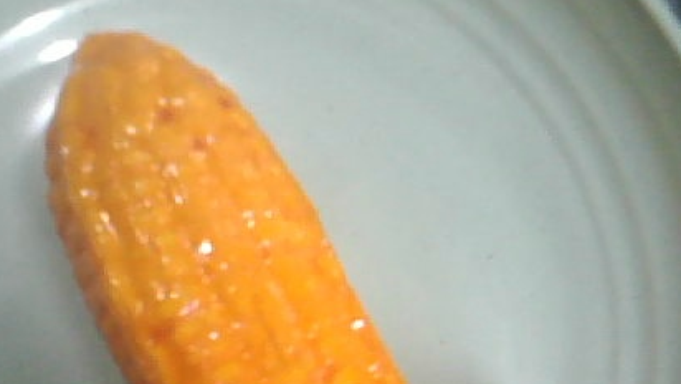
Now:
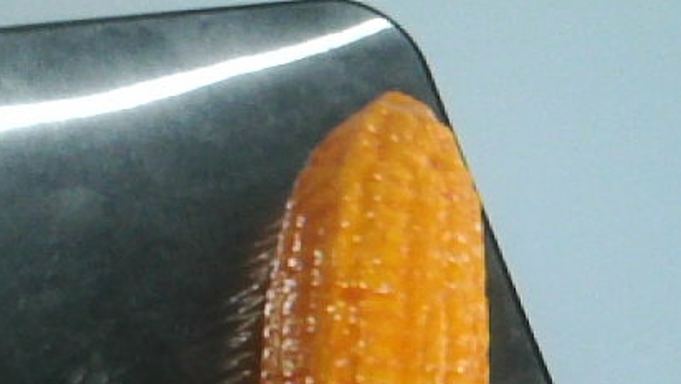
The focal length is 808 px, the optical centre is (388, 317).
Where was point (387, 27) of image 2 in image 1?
out of view
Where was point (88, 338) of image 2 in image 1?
out of view
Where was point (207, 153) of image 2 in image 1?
out of view
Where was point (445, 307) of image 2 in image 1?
moved
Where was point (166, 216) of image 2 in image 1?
out of view
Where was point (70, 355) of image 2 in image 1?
out of view
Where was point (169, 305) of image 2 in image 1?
out of view
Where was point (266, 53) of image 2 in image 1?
out of view
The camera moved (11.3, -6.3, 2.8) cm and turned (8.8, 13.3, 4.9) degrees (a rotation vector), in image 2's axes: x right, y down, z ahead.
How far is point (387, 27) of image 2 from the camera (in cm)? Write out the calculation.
Same point in image 1: out of view, so can't triangulate
Estimated depth ≈ 20.2 cm
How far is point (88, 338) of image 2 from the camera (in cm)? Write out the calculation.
Same point in image 1: out of view, so can't triangulate
Estimated depth ≈ 15.4 cm
